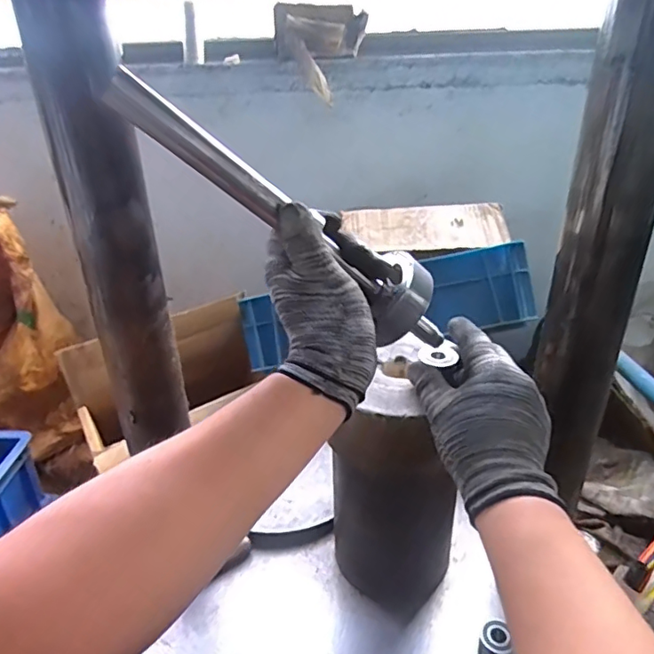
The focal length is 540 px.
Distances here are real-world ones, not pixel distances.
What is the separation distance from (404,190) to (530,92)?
0.27 metres

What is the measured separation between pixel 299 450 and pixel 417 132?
2.553ft

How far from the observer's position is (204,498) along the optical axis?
1.050 ft

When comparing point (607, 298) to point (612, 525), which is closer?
point (607, 298)

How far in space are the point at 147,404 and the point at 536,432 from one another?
1.113ft

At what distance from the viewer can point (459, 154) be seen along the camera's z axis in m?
0.99

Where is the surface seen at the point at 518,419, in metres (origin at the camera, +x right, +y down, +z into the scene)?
(0.142, 0.069, 0.402)

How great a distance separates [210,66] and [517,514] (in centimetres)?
89.7

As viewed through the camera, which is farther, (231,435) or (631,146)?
(631,146)

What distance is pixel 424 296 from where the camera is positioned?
1.406 feet

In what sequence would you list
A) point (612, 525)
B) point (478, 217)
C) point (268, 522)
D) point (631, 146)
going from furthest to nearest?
point (478, 217) > point (612, 525) > point (268, 522) > point (631, 146)

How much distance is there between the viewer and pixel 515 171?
0.97 meters

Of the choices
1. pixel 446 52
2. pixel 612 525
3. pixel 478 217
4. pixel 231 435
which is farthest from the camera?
pixel 446 52

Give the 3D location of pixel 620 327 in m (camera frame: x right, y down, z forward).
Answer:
(0.247, 0.000, 0.455)

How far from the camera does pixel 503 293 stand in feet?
2.55

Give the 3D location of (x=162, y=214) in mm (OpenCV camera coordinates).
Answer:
(-312, -213, 1023)

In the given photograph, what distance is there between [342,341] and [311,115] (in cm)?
70.4

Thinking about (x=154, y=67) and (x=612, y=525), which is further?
(x=154, y=67)

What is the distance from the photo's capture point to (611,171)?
1.262 ft

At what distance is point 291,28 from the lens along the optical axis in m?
0.88

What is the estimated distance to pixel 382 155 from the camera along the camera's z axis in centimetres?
99.5

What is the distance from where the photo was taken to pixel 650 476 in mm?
794

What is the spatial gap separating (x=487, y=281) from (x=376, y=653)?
0.49 meters
